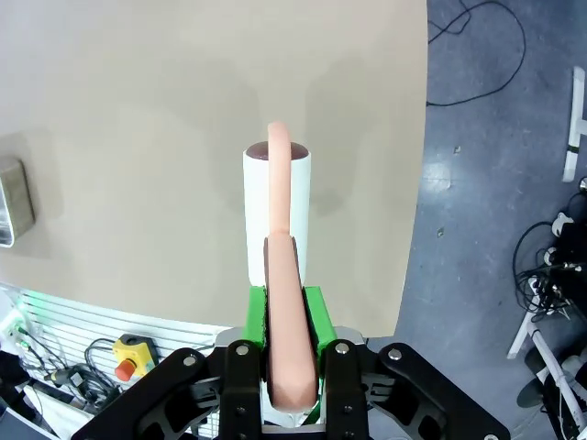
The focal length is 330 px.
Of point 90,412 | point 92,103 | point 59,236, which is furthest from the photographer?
point 90,412

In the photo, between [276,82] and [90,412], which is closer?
[276,82]

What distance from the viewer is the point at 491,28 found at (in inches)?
35.99

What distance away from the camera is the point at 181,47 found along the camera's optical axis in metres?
0.29

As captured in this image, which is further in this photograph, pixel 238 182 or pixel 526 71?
pixel 526 71

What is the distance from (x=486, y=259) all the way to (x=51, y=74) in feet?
5.00

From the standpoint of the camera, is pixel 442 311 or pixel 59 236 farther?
pixel 442 311

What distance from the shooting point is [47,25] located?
0.929ft

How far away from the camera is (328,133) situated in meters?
0.30

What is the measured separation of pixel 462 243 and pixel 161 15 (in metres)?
1.31

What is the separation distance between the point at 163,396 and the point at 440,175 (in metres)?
1.25

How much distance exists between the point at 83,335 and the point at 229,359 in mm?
809

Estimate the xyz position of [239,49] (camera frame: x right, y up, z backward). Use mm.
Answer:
(-52, 170, -286)

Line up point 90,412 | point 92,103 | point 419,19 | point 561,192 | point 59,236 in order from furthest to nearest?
point 561,192 → point 90,412 → point 59,236 → point 92,103 → point 419,19

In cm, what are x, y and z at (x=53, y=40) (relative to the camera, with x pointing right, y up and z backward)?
(-30.4, 23.4, -29.2)

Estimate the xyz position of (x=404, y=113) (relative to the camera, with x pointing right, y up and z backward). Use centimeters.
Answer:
(10.3, 10.5, -28.6)

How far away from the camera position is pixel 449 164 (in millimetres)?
1144

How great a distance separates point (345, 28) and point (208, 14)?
0.13 meters

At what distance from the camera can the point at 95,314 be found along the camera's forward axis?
64.7 cm

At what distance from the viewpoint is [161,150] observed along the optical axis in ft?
1.08

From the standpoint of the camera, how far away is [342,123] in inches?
11.73

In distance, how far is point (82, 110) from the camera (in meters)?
0.32

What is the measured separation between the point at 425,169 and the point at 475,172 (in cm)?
21.0
